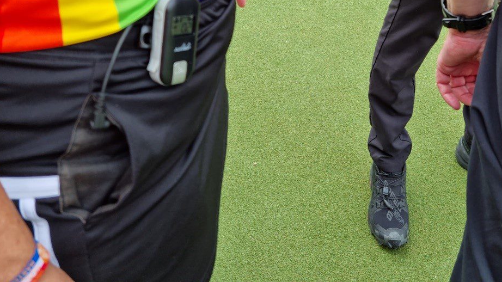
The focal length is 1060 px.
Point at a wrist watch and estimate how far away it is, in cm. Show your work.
Position in the image: (465, 20)
Edges: (442, 13), (493, 22)
Apparent span = √((493 - 442)² + (22 - 13)²) = 52 px
Physical span ≈ 7.3 cm
Depth = focal length · physical span / apparent span = 1060 · 7.3 / 52 = 148.8 cm
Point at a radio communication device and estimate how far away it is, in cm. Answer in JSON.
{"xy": [175, 36], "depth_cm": 124.6}
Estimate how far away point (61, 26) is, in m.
1.188
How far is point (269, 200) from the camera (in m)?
2.105
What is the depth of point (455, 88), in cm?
161.4
